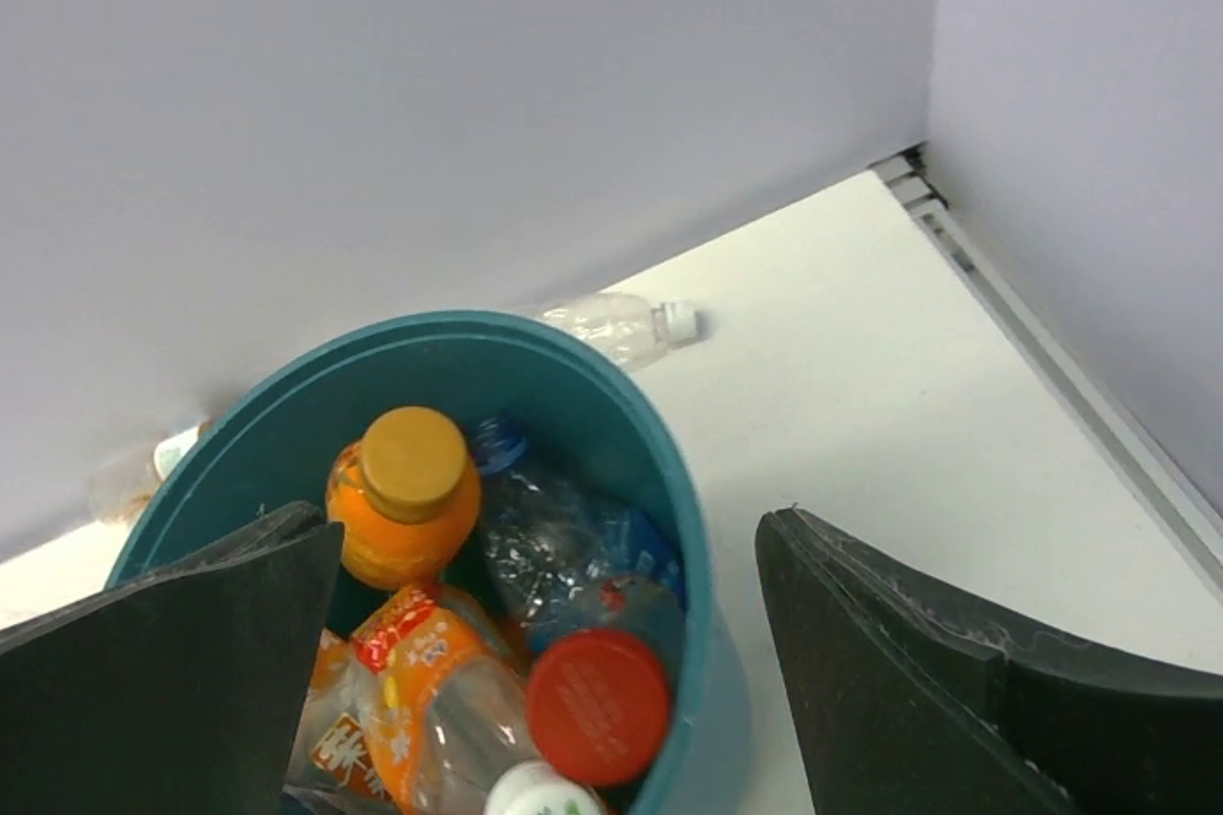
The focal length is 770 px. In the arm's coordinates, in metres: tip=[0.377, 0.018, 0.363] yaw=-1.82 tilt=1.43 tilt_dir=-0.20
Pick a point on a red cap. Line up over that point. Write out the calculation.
Red cap: pixel (600, 685)
Where the gripper would land: (666, 649)
Gap right in the image: about -0.013 m
Gap up in the image: about -0.015 m
Image right, in the arm's axes = (cos(yaw), sin(yaw)) = (cos(-1.82), sin(-1.82)) = (-0.247, -0.969)
Image up, in the arm's axes = (-sin(yaw), cos(yaw)) = (0.969, -0.247)
Move = gap right * image right + gap up * image up = -0.013 * (-0.247, -0.969) + (-0.015) * (0.969, -0.247) = (-0.011, 0.016) m
Target = tip + move = (0.377, 0.018) + (-0.011, 0.016) = (0.366, 0.034) m
Length of the move = sqrt((-0.011)^2 + 0.016^2) = 0.019 m
Lined up already (within 0.02 m)? 0.019 < 0.02, so yes
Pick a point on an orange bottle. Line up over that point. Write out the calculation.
Orange bottle: pixel (402, 485)
Where the gripper would land: (666, 649)
Gap right in the image: about -0.087 m
Gap up in the image: about 0.062 m
Image right, in the arm's axes = (cos(yaw), sin(yaw)) = (cos(-1.82), sin(-1.82)) = (-0.247, -0.969)
Image up, in the arm's axes = (-sin(yaw), cos(yaw)) = (0.969, -0.247)
Move = gap right * image right + gap up * image up = -0.087 * (-0.247, -0.969) + 0.062 * (0.969, -0.247) = (0.082, 0.069) m
Target = tip + move = (0.377, 0.018) + (0.082, 0.069) = (0.459, 0.087) m
Length of the move = sqrt(0.082^2 + 0.069^2) = 0.107 m
Lined up already (within 0.02 m)? 0.107 >= 0.02, so no
